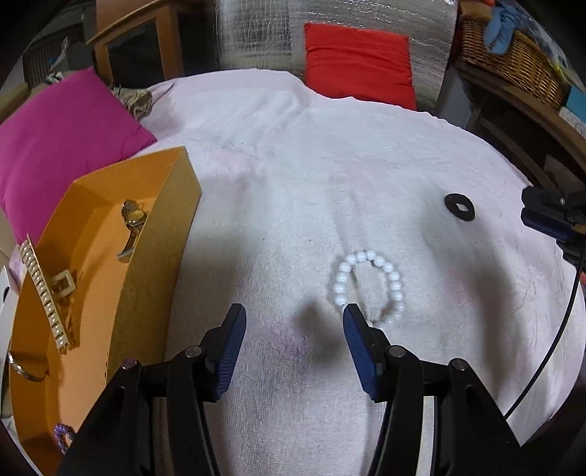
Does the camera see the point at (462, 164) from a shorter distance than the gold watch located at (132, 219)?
no
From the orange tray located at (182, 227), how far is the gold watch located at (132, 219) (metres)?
0.073
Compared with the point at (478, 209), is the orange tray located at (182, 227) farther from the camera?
no
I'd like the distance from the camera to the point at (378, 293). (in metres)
0.168
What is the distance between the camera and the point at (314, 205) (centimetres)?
22.5
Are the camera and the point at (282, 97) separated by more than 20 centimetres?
yes
